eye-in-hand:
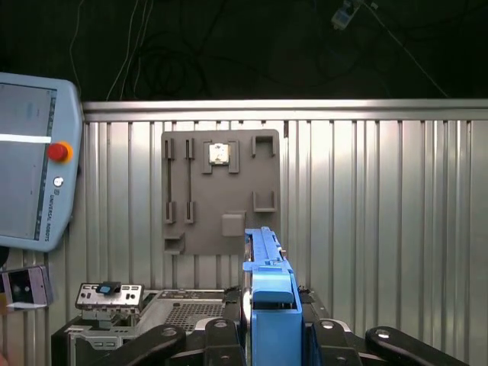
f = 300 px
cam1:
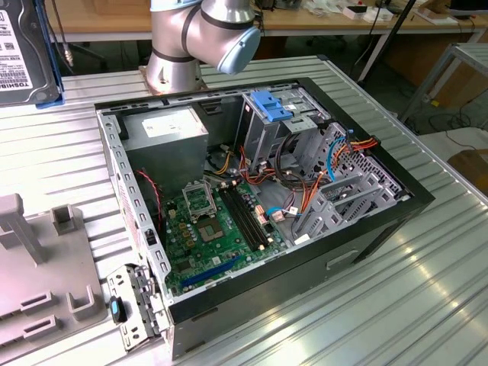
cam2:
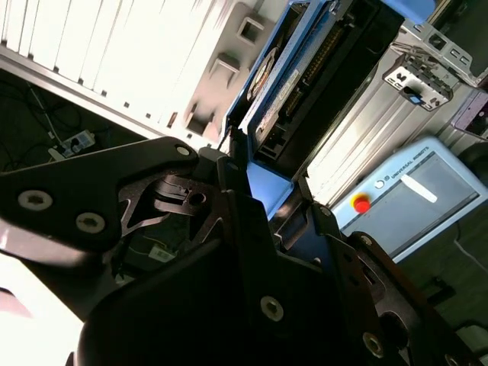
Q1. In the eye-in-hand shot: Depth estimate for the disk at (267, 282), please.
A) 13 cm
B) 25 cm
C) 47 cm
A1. A

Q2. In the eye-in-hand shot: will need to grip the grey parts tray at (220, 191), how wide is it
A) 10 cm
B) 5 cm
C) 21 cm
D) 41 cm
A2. C

